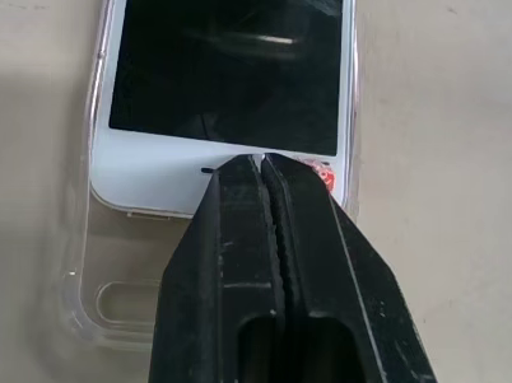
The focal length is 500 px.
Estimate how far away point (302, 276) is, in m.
0.063
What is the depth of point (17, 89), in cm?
10.6
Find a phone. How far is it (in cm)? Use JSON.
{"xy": [229, 34], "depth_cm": 10.6}
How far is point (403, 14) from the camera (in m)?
0.120
